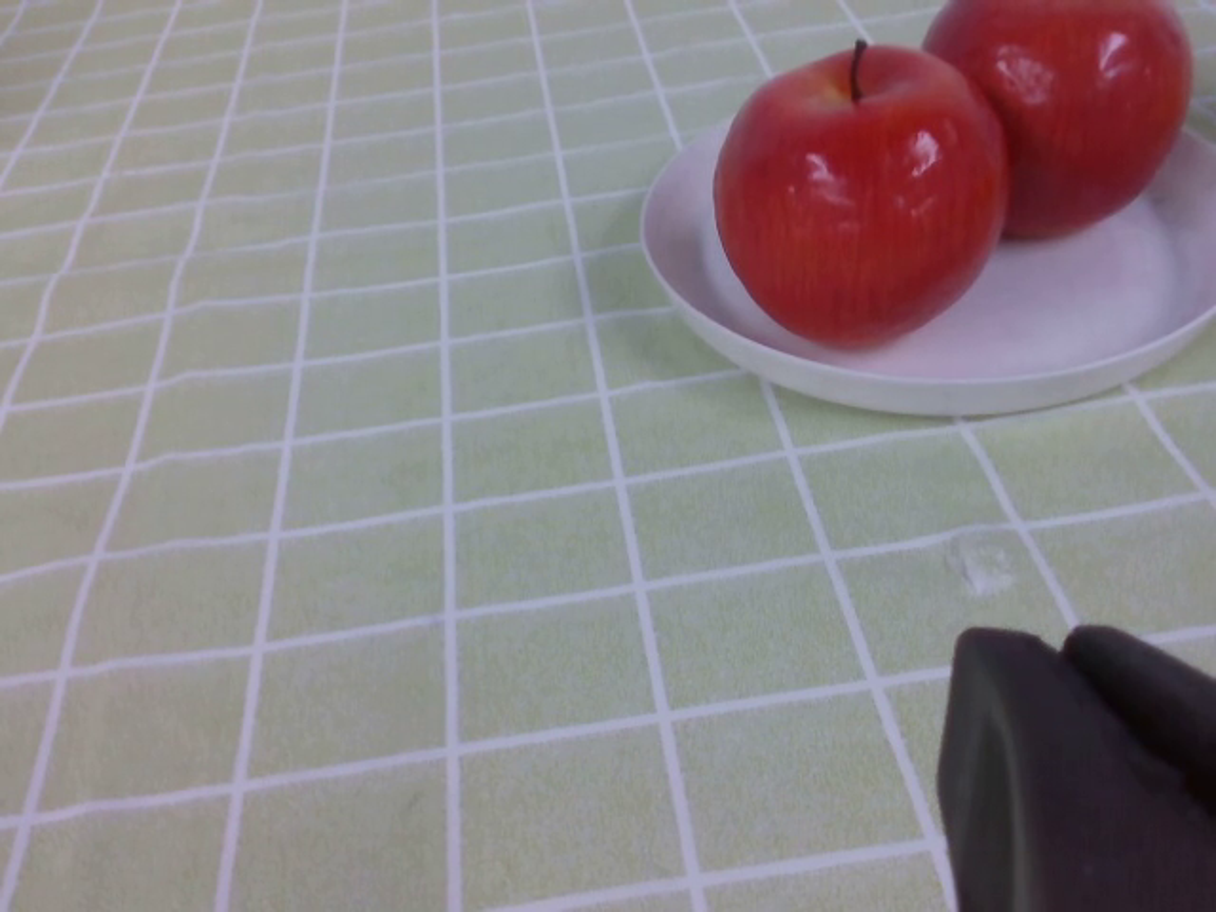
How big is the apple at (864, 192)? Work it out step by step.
True size ≈ 8.1 cm
Edge pixels: (728, 261), (998, 126)
Size in pixels = √((998 − 728)² + (261 − 126)²) = 302 px
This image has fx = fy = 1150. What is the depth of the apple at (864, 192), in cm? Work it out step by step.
Distance = focal length × true size ÷ size in pixels = 1150 × 8.1 ÷ 302 = 30.8 cm
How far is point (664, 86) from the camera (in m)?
0.51
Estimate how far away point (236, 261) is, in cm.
43.5
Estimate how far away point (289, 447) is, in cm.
34.9
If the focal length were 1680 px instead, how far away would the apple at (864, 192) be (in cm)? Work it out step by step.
Distance = focal length × true size ÷ size in pixels = 1680 × 8.1 ÷ 302 = 45.1 cm
